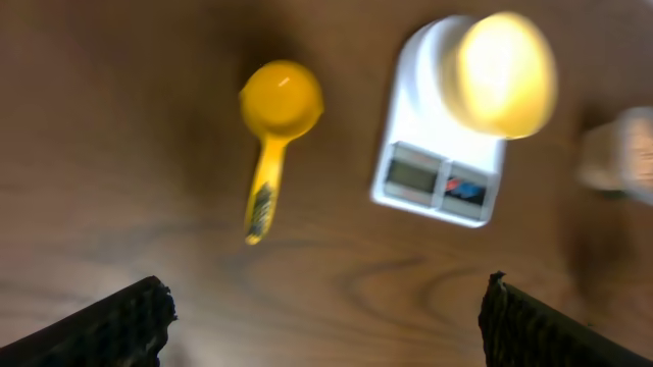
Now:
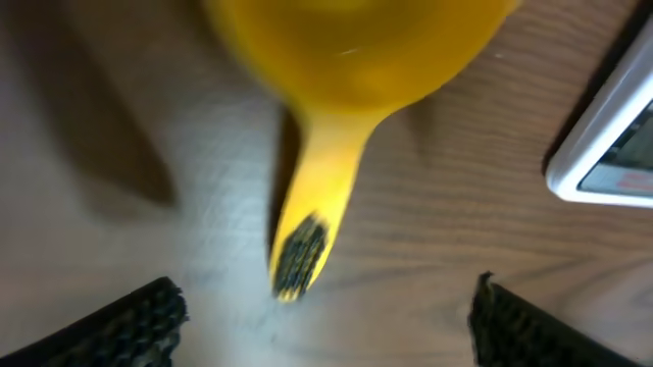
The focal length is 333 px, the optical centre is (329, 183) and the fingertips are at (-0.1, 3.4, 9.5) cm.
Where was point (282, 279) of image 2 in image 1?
[252, 225]
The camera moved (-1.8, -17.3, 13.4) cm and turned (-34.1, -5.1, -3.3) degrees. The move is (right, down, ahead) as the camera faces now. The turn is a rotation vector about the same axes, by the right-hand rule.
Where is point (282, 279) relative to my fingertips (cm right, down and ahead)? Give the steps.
Match in image 1: (252, 225)
Lens distortion: small
Corrected for the turn = (252, 225) rotated by (34.1, 5.1, 3.3) degrees = (280, 11)
Parallax in y = 11 - 279 = -268 px
Pixels from centre = 11 - 183 = -172 px
Depth = (focal length × move down - pixels from centre × move ahead) / parallax = (333 × (-17.3) - (-172) × 13.4) / (-268) = (-5760.9 - (-2304.8)) / (-268) = -3456.1 / (-268) = 12.9 cm
Right of the camera = (x - centre x) × depth / focal length = (282 - 329) × 12.9 / 333 = -1.8 cm
Down from the camera = (y - centre y) × depth / focal length = (279 - 183) × 12.9 / 333 = 3.7 cm
Offset = (right, down, depth) - fingertips = (-1.8, 3.7, 12.9) - (-0.1, 3.4, 9.5) = (-1.7, 0.3, 3.4) cm
Between the fingers? no
